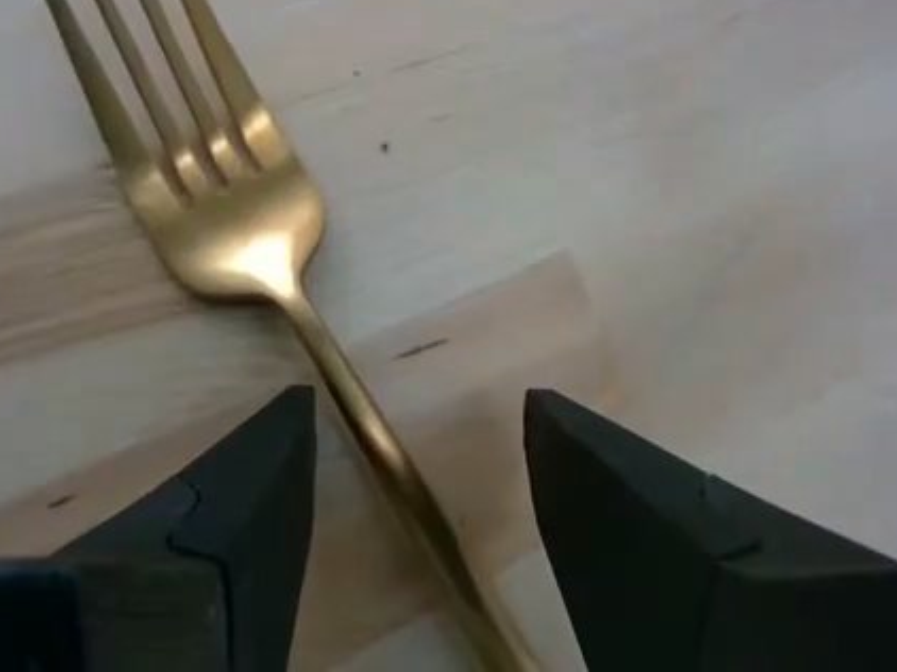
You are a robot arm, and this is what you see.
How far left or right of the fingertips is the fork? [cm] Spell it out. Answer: Three centimetres left
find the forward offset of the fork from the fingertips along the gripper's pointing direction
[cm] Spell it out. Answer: One centimetre
